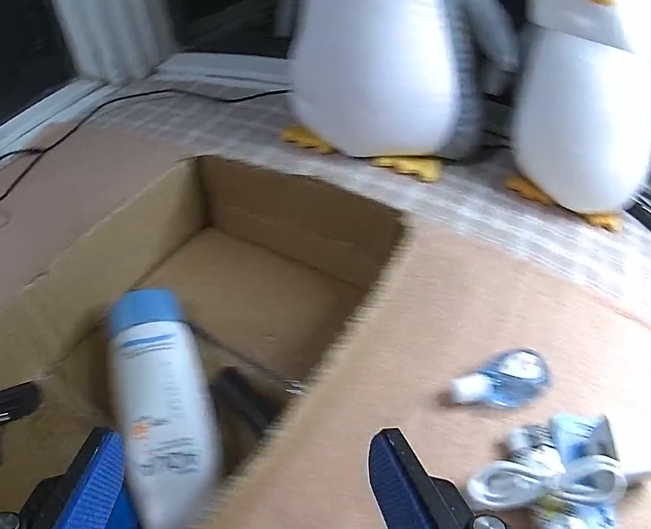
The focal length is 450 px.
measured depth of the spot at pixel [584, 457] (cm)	20
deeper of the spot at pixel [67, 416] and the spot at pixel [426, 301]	spot at pixel [426, 301]
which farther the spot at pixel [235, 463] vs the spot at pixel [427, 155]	spot at pixel [427, 155]
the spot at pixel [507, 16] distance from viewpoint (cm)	31
